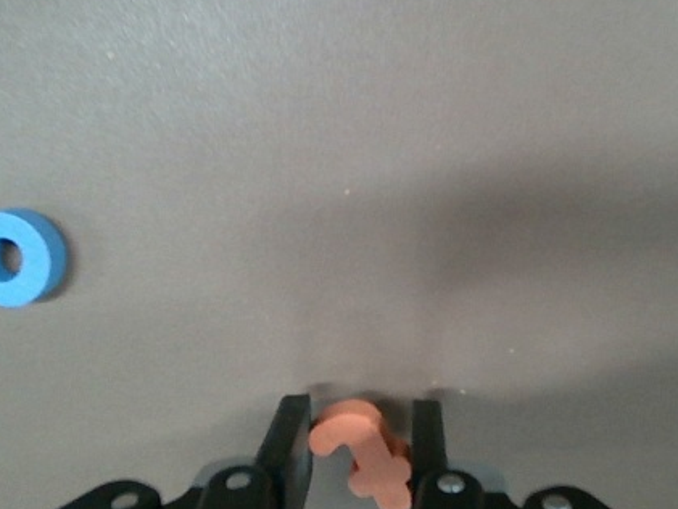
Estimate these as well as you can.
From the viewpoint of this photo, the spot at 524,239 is 15 centimeters away.
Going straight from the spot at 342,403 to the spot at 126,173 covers 8 centimeters.
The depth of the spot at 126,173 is 17 centimeters.
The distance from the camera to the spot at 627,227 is 15 centimeters.
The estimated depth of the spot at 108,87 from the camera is 16 centimeters.
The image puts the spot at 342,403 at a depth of 16 centimeters.
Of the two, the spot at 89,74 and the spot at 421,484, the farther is the spot at 89,74.
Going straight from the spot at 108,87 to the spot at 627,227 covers 14 centimeters.
